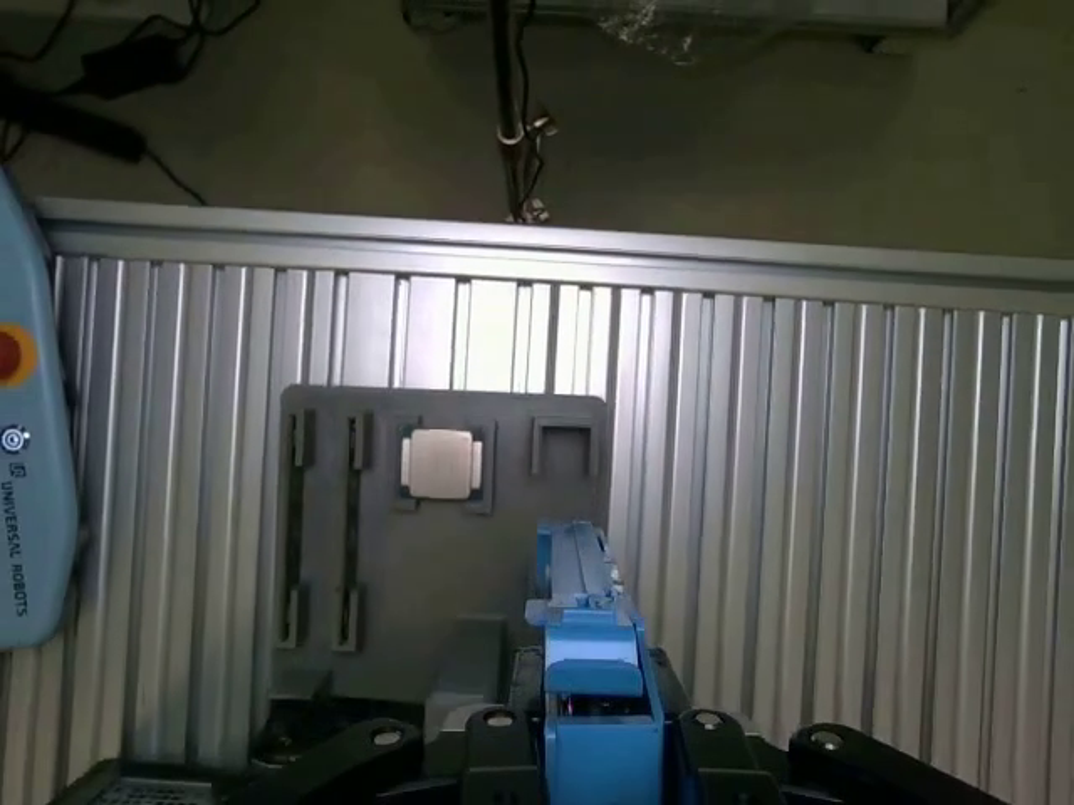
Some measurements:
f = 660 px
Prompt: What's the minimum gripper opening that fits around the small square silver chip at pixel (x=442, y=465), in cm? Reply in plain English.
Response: The breadth of the small square silver chip at pixel (x=442, y=465) is about 5.1 centimetres.

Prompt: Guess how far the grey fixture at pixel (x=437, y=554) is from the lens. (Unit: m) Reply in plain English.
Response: The distance between the lens and the grey fixture at pixel (x=437, y=554) is 0.413 metres.

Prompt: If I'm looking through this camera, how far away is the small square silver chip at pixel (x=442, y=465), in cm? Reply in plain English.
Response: The small square silver chip at pixel (x=442, y=465) appears at a camera distance of 40.2 centimetres.

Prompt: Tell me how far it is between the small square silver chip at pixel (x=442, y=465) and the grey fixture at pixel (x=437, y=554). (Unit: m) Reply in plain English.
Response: distance from the small square silver chip at pixel (x=442, y=465) to the grey fixture at pixel (x=437, y=554) is roughly 0.058 metres

